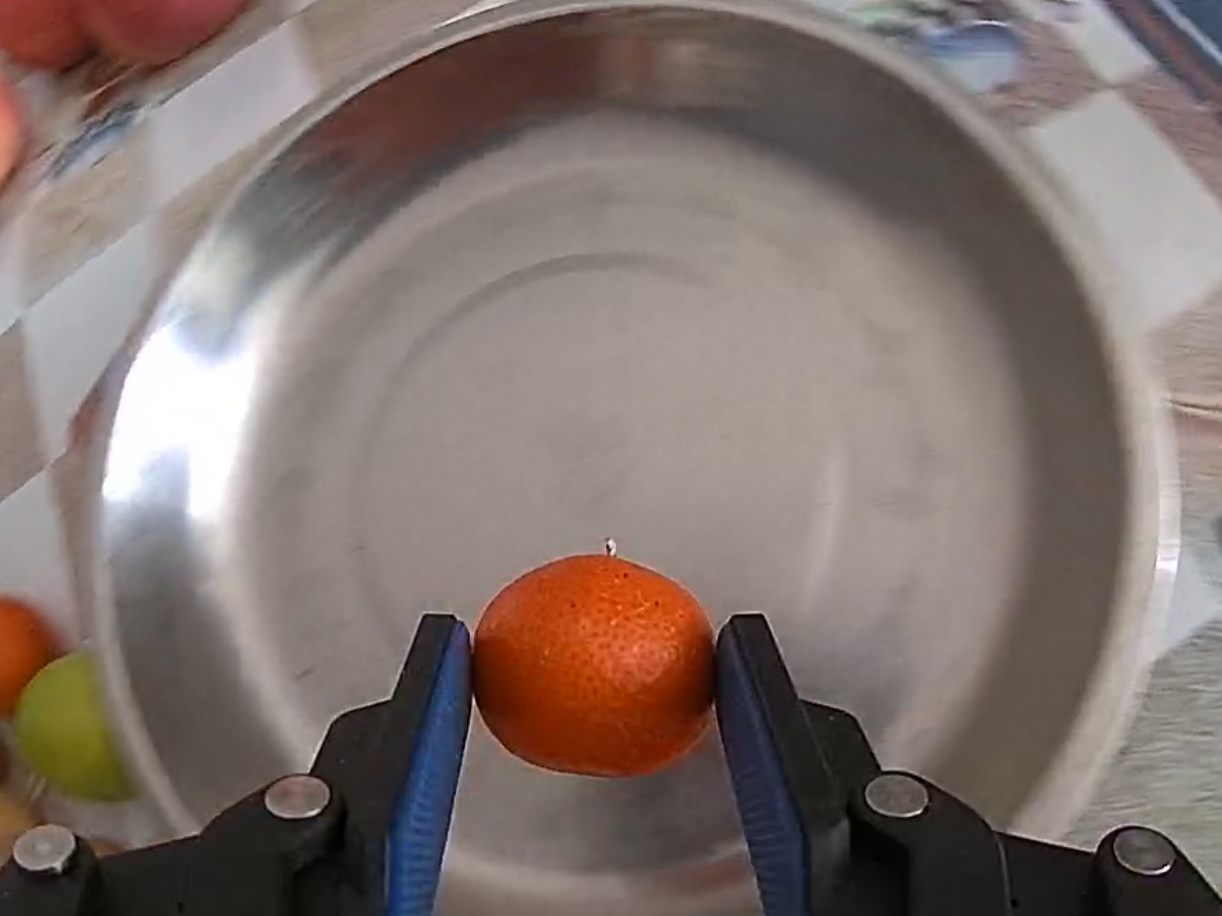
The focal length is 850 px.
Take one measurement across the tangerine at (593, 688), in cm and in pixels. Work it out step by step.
Physical span ≈ 3.4 cm
Opposite edges: (593, 555), (593, 774)
Apparent span = 774 - 555 = 219 px
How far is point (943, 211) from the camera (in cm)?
17.5
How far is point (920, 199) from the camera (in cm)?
17.9
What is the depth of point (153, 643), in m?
0.179
